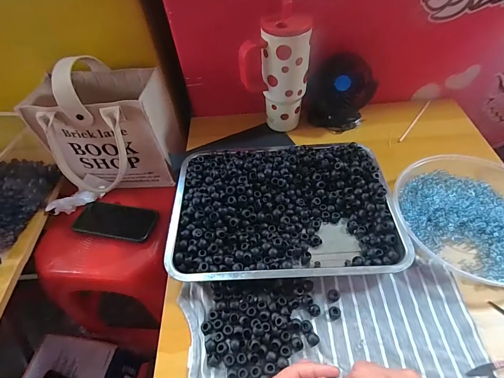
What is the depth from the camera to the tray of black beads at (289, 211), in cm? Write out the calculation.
Opposite edges: (163, 258), (413, 246)
True size across the view ≈ 40.6 cm
Apparent size = √((413 - 163)² + (258 - 246)²) = 250 px
Focal length ≈ 300 px
Distance = focal length · true size / apparent size = 300 · 40.6 / 250 = 48.7 cm
